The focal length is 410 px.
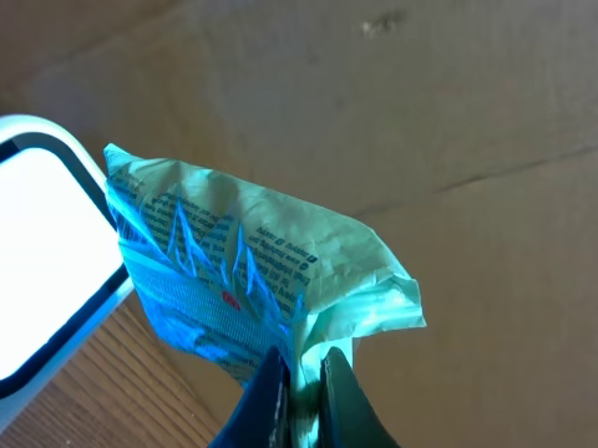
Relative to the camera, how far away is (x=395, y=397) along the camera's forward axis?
326 mm

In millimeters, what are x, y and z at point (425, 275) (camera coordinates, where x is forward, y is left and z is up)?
(269, -84, -35)

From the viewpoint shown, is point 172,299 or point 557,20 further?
point 557,20

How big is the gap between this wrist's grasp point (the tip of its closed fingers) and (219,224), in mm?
43

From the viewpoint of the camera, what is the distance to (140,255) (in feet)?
0.439

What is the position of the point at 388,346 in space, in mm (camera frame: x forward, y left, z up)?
(303, -67, -92)

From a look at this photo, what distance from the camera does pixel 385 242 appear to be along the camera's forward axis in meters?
0.260

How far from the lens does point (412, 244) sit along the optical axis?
258 mm

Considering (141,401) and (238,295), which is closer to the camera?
(238,295)

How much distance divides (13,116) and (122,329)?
0.172 meters

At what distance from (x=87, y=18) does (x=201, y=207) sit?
0.553 feet

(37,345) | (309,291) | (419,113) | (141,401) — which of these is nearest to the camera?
(309,291)

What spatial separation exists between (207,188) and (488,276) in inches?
8.40

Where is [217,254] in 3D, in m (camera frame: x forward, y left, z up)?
(0.107, 0.021, -0.008)

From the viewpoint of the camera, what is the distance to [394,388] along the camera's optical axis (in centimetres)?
32.2

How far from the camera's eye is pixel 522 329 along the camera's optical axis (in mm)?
280

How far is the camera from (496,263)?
0.843 feet

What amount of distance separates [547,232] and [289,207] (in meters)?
0.206

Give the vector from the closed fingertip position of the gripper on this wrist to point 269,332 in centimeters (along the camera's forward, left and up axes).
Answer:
(0.0, 0.8, 0.9)

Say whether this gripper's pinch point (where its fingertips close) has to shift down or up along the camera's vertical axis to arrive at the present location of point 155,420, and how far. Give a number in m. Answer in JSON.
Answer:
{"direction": "down", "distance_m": 0.103}

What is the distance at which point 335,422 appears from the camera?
62mm

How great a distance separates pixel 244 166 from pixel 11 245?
0.129 meters

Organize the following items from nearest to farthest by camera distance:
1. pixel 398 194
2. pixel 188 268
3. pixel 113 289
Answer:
pixel 188 268
pixel 113 289
pixel 398 194

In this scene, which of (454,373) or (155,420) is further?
(454,373)

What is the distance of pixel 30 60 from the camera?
0.228m

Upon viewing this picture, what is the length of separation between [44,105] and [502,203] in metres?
0.279

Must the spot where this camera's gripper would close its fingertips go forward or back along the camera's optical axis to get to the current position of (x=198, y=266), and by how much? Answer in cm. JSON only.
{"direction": "forward", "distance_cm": 1.8}
